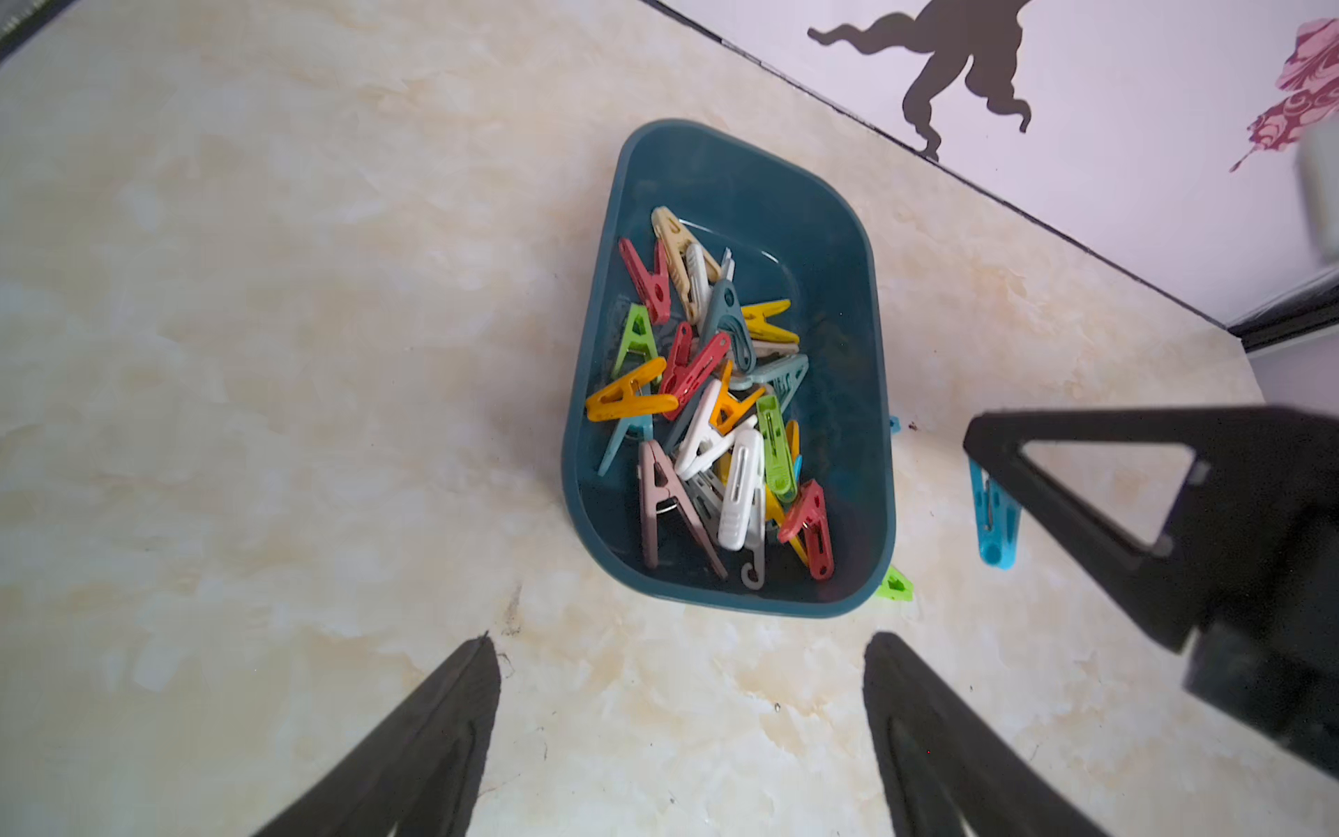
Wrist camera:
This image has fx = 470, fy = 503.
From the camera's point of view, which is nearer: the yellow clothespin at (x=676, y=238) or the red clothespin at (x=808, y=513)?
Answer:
red clothespin
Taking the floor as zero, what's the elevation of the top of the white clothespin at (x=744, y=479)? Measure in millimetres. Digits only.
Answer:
44
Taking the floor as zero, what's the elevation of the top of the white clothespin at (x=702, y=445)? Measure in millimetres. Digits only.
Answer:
36
